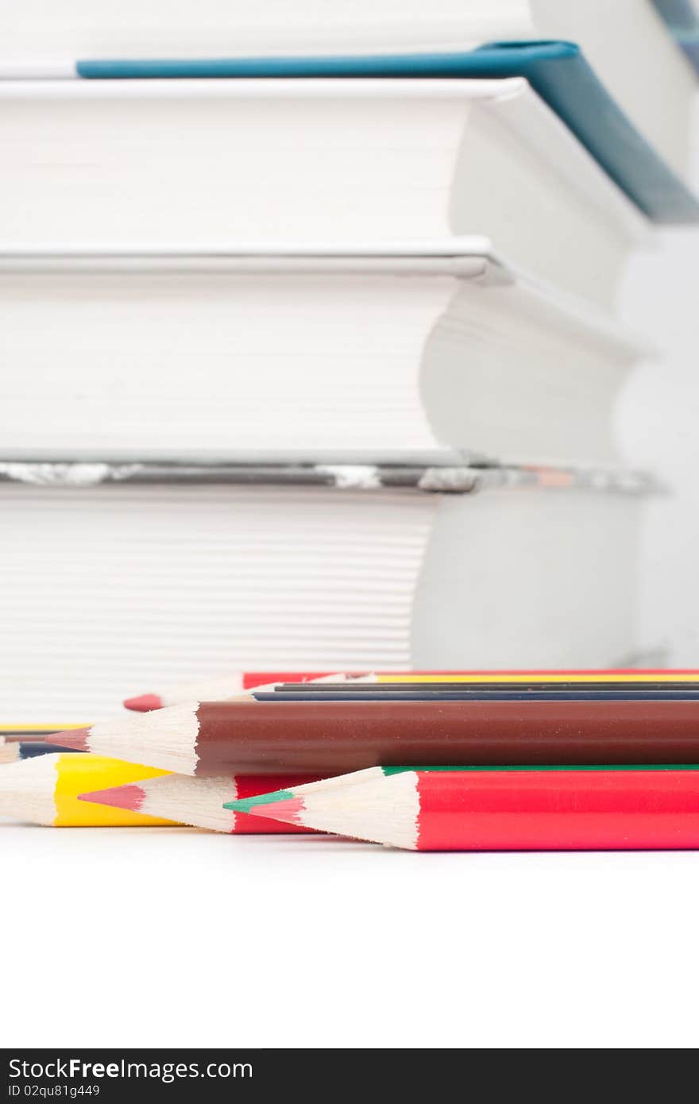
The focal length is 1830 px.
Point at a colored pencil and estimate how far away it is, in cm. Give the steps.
Position in the image: (198, 800)
Edges: (79, 796), (314, 781)
Apparent size = √((314 - 79)² + (796 - 781)²) = 235 px
Real size ≈ 2.2 cm
Depth = focal length × real size / apparent size = 1830 × 2.2 / 235 = 17.1 cm
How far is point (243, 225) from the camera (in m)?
0.251
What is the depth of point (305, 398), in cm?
25.0
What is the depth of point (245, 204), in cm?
25.1
